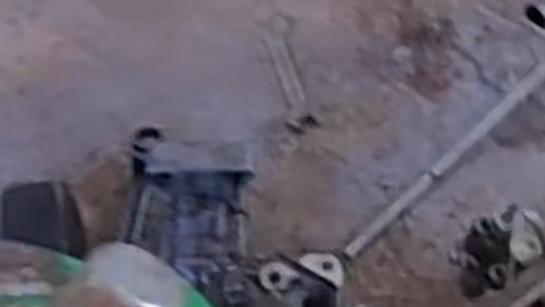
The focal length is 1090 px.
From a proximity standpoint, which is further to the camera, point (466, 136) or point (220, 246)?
point (466, 136)

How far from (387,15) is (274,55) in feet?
0.38

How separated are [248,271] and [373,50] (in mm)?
289

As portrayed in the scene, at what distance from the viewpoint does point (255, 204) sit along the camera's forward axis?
2.793ft

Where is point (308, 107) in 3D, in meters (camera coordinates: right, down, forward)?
(0.031, -0.040, 0.929)

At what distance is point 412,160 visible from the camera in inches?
34.82

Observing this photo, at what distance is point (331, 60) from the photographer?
0.96 m

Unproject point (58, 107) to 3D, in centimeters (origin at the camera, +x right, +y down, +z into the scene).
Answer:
(-18.3, -4.0, 94.9)

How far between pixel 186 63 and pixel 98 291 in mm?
673

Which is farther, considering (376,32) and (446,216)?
(376,32)

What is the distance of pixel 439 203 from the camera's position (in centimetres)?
85.8

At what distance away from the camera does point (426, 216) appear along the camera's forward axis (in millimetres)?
852

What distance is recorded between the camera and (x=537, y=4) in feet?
3.22

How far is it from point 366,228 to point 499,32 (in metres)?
0.24

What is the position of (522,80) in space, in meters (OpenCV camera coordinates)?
(0.212, -0.062, 0.913)

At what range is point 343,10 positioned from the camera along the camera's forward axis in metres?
1.00

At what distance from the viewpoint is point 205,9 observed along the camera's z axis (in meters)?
1.01

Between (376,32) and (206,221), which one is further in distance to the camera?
(376,32)

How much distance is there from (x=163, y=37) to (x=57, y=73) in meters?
0.10

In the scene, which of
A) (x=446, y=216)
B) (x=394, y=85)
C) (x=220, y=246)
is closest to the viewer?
(x=220, y=246)

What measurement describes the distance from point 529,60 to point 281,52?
21.8cm

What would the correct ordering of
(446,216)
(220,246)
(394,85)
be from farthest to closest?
(394,85)
(446,216)
(220,246)

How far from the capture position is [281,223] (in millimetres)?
861
